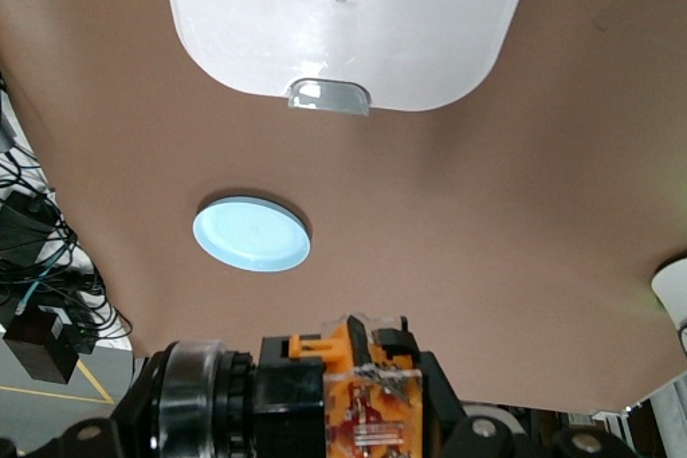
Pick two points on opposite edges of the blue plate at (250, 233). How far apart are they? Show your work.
Actual span ≈ 18.2 cm
Edge pixels: (195, 222), (309, 245)
Apparent span = √((309 − 195)² + (245 − 222)²) = 116 px
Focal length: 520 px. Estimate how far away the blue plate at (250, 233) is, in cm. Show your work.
Distance = focal length × actual span / apparent span = 520 × 18.2 / 116 = 81.6 cm
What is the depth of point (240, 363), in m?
0.134
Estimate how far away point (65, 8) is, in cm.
55.6
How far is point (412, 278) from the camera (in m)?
0.874
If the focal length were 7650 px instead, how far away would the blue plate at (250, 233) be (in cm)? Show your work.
Distance = focal length × actual span / apparent span = 7650 × 18.2 / 116 = 1200.3 cm
